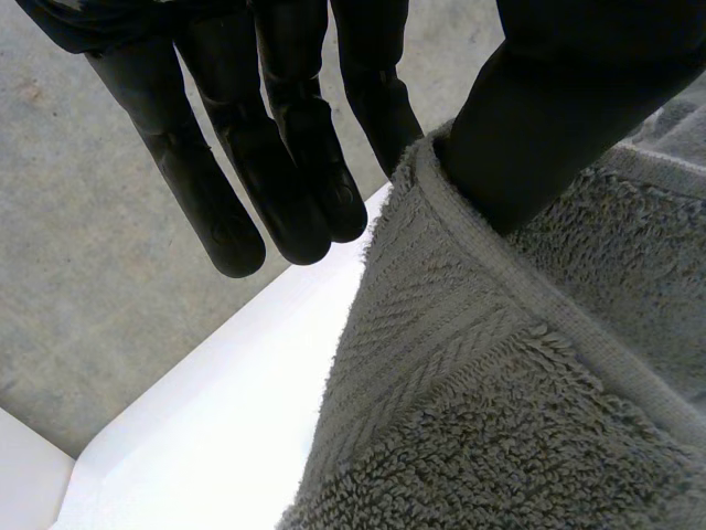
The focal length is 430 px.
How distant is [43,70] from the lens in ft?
1.846

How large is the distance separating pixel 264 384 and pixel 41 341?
383 millimetres

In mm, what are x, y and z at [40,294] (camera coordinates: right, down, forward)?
(-439, 36, 600)

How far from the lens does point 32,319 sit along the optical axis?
60.1 cm

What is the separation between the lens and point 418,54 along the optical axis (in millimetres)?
778

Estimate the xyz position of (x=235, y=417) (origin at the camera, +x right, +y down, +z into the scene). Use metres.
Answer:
(-0.120, 0.151, 0.437)

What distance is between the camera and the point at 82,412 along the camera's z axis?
64.5cm

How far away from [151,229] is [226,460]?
0.395 metres

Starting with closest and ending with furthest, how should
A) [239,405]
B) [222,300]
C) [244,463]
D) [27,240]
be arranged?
1. [244,463]
2. [239,405]
3. [27,240]
4. [222,300]

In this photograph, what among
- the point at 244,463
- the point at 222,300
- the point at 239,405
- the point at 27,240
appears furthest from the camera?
the point at 222,300

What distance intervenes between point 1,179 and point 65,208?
0.077 meters

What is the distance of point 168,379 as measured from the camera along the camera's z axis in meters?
0.656

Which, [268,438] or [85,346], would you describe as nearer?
[268,438]

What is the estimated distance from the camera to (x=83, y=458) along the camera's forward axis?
612 millimetres

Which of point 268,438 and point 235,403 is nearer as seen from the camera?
point 268,438

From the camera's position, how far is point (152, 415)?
57.6cm

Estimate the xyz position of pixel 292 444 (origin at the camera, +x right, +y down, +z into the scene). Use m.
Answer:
(-0.049, 0.141, 0.347)

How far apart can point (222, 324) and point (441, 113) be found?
552 mm

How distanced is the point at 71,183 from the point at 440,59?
0.648m

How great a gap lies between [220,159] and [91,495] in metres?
0.476

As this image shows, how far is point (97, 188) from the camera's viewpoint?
1.995 feet

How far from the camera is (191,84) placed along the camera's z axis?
0.634m
